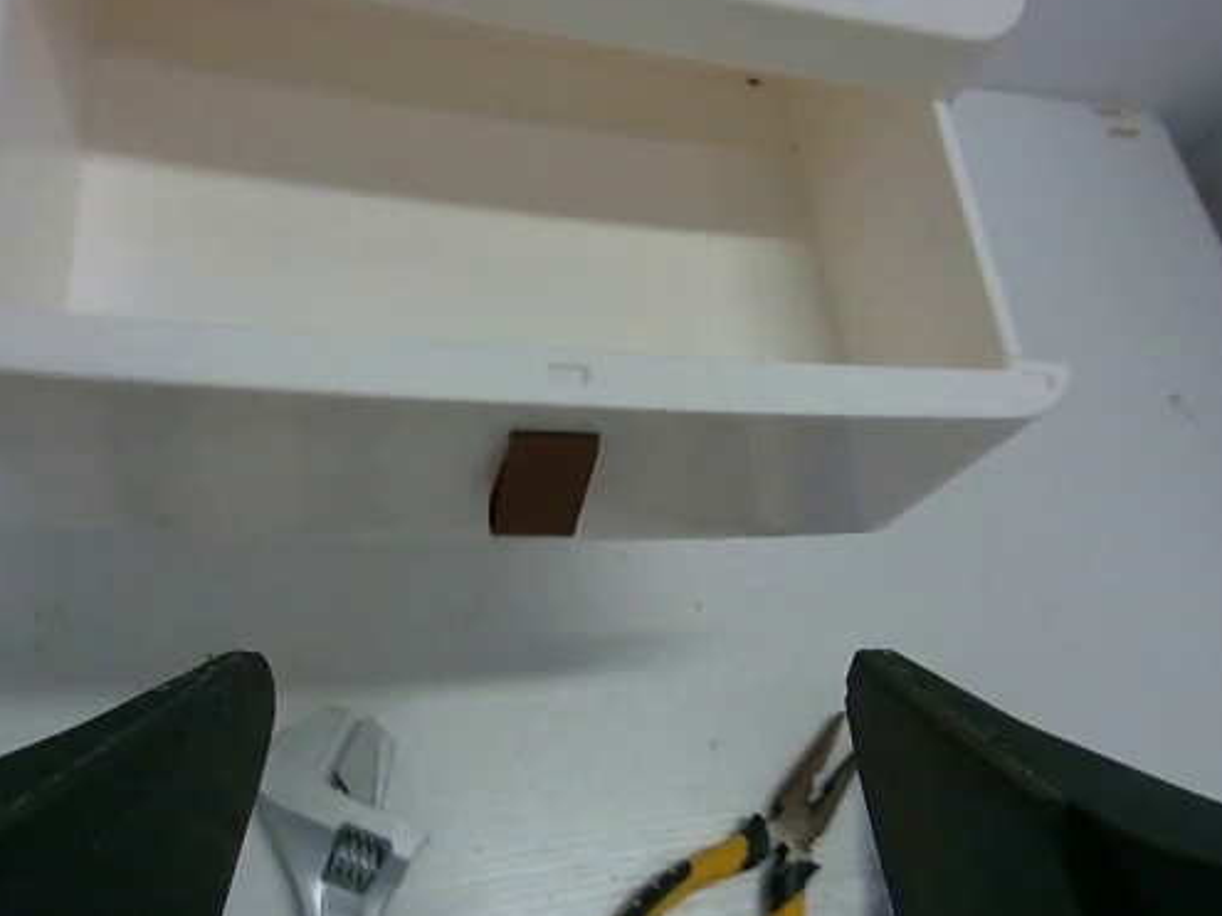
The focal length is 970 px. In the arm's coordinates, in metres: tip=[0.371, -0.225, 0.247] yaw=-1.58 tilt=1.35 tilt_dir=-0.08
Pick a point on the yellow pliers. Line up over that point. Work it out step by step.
Yellow pliers: pixel (776, 838)
Spot straight below the gripper: (394, 885)
Offset right in the picture ~ 0.161 m
Offset up in the picture ~ 0.024 m
Picture right, in the arm's axes = (cos(yaw), sin(yaw)) = (cos(-1.58), sin(-1.58)) = (-0.009, -1.000)
Picture up, in the arm's axes = (-sin(yaw), cos(yaw)) = (1.000, -0.009)
Move = offset right * picture right + offset up * picture up = 0.161 * (-0.009, -1.000) + 0.024 * (1.000, -0.009) = (0.023, -0.161) m
Target = tip + move = (0.371, -0.225) + (0.023, -0.161) = (0.394, -0.386) m
Distance to move = sqrt(0.023**2 + (-0.161)**2) = 0.163 m
Lined up before the move (within 0.02 m)? 0.163 >= 0.02, so no
